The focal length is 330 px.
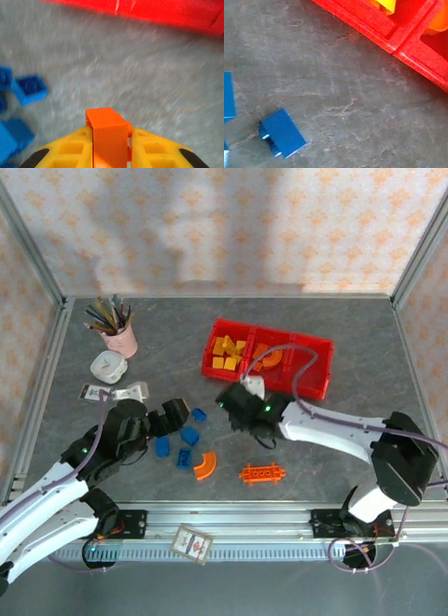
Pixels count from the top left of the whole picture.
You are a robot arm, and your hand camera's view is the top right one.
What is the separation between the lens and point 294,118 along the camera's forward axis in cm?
28.1

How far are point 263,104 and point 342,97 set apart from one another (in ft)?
0.279

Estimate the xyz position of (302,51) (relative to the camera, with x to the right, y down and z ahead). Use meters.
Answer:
(-0.031, -0.030, 0.308)

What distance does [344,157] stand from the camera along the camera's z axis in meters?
0.302

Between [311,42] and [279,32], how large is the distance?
0.034 meters

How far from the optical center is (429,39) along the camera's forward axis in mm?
440

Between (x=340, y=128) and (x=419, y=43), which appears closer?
(x=340, y=128)

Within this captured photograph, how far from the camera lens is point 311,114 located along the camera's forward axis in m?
0.294

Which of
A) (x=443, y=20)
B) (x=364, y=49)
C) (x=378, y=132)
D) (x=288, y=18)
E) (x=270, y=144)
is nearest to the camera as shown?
(x=270, y=144)

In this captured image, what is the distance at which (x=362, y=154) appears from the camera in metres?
0.316

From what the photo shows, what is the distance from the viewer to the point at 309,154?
0.921ft

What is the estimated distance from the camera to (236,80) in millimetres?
259

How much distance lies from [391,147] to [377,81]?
0.071 metres

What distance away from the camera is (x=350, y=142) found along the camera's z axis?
312 millimetres

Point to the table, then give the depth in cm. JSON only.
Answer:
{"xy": [400, 136], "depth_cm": 35.7}

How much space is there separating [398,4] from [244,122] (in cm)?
21.1

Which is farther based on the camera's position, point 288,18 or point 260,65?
point 288,18

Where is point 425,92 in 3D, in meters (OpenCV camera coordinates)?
(0.110, 0.011, 0.407)
